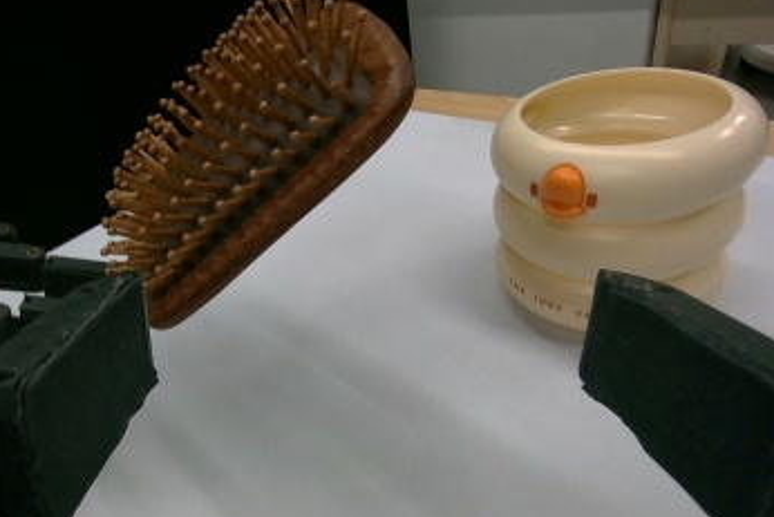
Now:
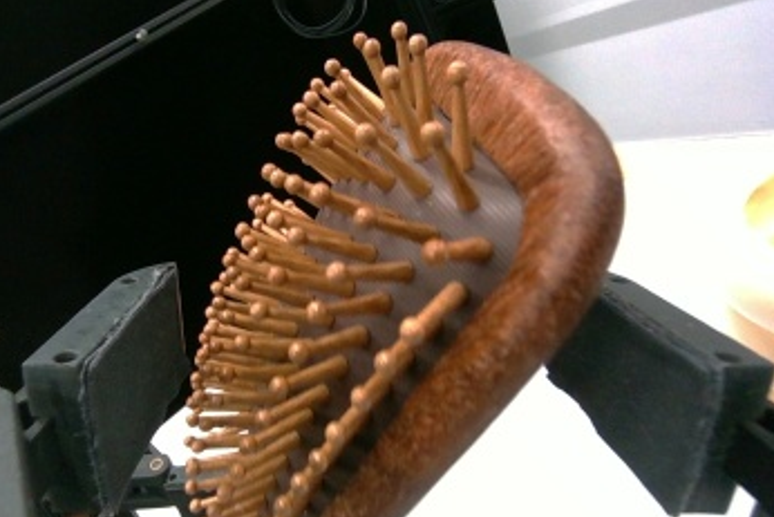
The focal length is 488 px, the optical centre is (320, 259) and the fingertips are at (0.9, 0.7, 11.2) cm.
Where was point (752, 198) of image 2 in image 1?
[529, 108]
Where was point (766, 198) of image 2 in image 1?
[546, 113]
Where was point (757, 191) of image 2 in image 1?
[533, 103]
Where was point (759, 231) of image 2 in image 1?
[528, 131]
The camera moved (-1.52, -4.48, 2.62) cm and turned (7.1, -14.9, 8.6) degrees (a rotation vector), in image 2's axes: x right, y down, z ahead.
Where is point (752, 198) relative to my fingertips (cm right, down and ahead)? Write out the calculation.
Match in image 1: (529, 108)
Lens distortion: small
Corrected for the turn = (529, 108) rotated by (-7.1, 14.9, -8.6) degrees = (664, 111)
Disparity in x = 664 - 752 = -88 px
Pixels from centre = 664 - 320 = 344 px
Depth = (focal length × move right - pixels from centre × move ahead) / disparity = (488 × (-1.52) - 344 × 2.62) / (-88) = (-741.76 - 901.28) / (-88) = -1643.04 / (-88) = 18.7 cm
Right of the camera ≈ 16.7 cm
Down from the camera ≈ -2.4 cm
Offset = (right, down, depth) - fingertips = (16.7, -2.4, 18.7) - (0.9, 0.7, 11.2) = (15.8, -3.1, 7.5) cm
Between the fingers? no
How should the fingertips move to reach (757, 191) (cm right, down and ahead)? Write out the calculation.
Match in image 1: (533, 103)
Lens distortion: small
Corrected for the turn = (533, 103) rotated by (-7.1, 14.9, -8.6) degrees = (668, 105)
Disparity in x = 668 - 757 = -89 px
Pixels from centre = 668 - 320 = 348 px
Depth = (focal length × move right - pixels from centre × move ahead) / disparity = (488 × (-1.52) - 348 × 2.62) / (-89) = (-741.76 - 911.76) / (-89) = -1653.52 / (-89) = 18.6 cm
Right of the camera = (x - centre x) × depth / focal length = (757 - 320) × 18.6 / 488 = 16.7 cm
Down from the camera = (y - centre y) × depth / focal length = (191 - 259) × 18.6 / 488 = -2.6 cm
Offset = (right, down, depth) - fingertips = (16.7, -2.6, 18.6) - (0.9, 0.7, 11.2) = (15.8, -3.3, 7.4) cm
Between the fingers? no
